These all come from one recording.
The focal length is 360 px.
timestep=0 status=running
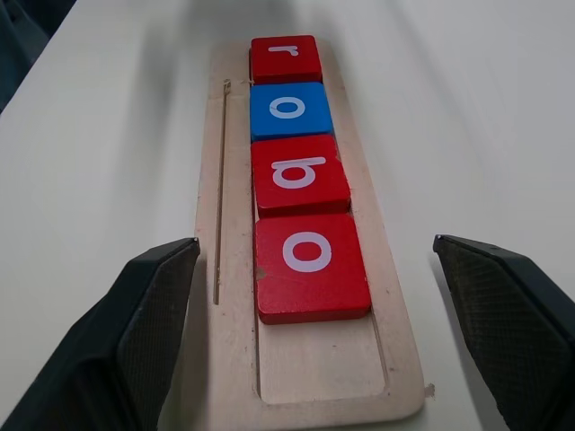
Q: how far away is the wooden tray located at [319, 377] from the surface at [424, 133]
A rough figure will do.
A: A string stretched from the surface at [424, 133] to the wooden tray located at [319, 377] would measure 11 centimeters.
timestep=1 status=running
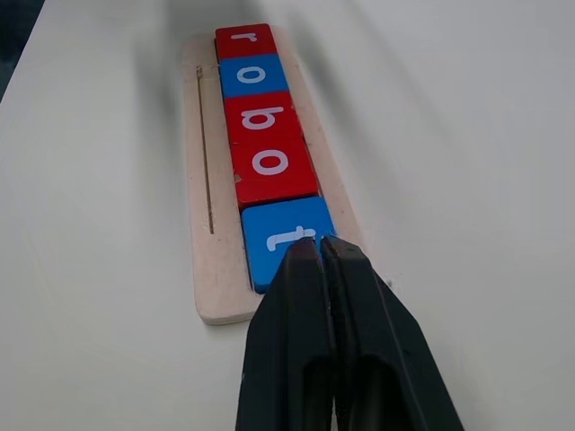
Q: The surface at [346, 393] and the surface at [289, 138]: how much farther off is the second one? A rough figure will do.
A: The depth offset of the surface at [289, 138] relative to the surface at [346, 393] is 10 centimeters.
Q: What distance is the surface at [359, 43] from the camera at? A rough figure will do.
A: The surface at [359, 43] has a depth from the camera of 23 centimeters.
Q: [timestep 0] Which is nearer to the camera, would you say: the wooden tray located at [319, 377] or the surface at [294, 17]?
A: Between the wooden tray located at [319, 377] and the surface at [294, 17], the one that comes first in depth is the wooden tray located at [319, 377].
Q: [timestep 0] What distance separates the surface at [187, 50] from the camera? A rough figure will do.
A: The surface at [187, 50] has a depth from the camera of 20 centimeters.
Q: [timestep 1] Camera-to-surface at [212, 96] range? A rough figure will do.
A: The depth of the surface at [212, 96] is 19 centimeters.
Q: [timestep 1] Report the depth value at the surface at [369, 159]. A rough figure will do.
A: From the look of it, the surface at [369, 159] is 18 centimeters from the camera.
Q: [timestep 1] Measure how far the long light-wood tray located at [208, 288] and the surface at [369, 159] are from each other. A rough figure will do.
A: The estimated distance from the surface at [369, 159] to the long light-wood tray located at [208, 288] is 10 centimeters.
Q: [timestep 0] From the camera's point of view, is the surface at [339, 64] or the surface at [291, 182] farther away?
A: Of the surface at [291, 182] and the surface at [339, 64], the more distant from the viewpoint is the surface at [339, 64].
